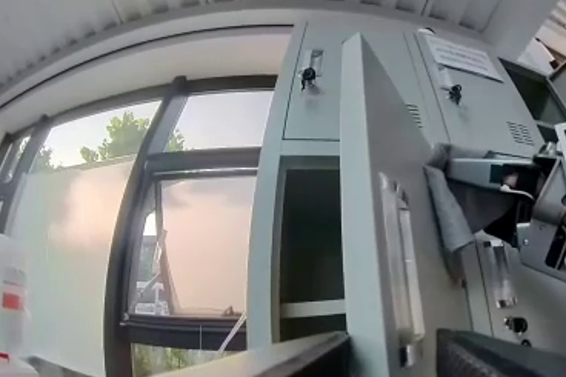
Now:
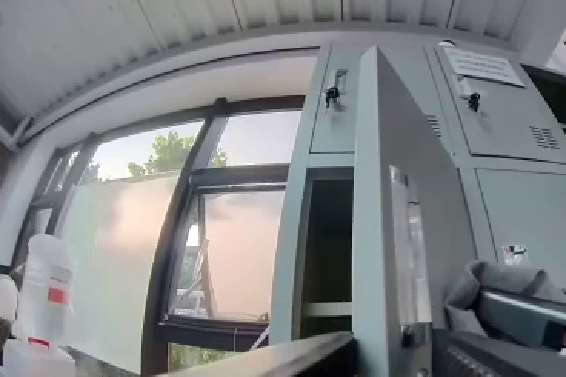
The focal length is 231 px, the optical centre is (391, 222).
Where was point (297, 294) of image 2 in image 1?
[275, 292]
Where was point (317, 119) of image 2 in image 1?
[291, 102]
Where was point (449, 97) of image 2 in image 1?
[430, 87]
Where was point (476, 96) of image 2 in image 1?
[457, 87]
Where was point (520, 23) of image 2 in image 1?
[497, 17]
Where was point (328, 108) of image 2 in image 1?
[303, 91]
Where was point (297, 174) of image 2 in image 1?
[270, 162]
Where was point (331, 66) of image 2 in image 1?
[305, 47]
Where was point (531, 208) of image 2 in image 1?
hidden
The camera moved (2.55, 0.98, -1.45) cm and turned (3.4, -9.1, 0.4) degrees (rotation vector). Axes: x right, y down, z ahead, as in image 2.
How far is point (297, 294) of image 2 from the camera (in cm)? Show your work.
Match in image 1: (275, 292)
Lens distortion: too large to triangulate
Depth by eye ≈ 29.3 cm
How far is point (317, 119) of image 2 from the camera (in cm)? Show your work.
Match in image 1: (291, 102)
Lens distortion: too large to triangulate
Depth by eye ≈ 41.8 cm
